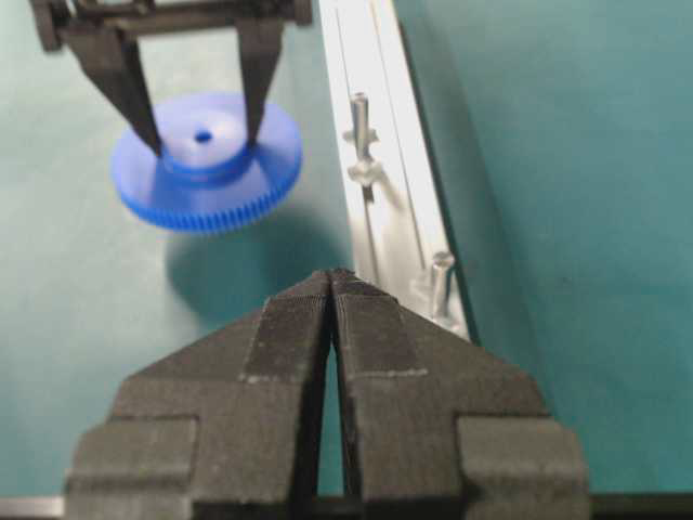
How far away does the spot at pixel (x=512, y=258) sit from the point where this was shot? Answer in a sentence.
Answer: The distance from the camera to the spot at pixel (x=512, y=258) comes out to 44.3 cm.
Estimate how far from the lens the spot at pixel (x=143, y=286) is. Answer in a sentence.
Answer: The spot at pixel (x=143, y=286) is at a depth of 45.9 cm.
I'd like to know the distance between the spot at pixel (x=512, y=258) and the spot at pixel (x=591, y=120). Answer in a sentence.
Answer: Between the spot at pixel (x=512, y=258) and the spot at pixel (x=591, y=120), the distance is 13.2 cm.
how far away is the spot at pixel (x=665, y=36) from the camera in this shot
Answer in a sentence.
Answer: The spot at pixel (x=665, y=36) appears at a camera distance of 53.7 cm.
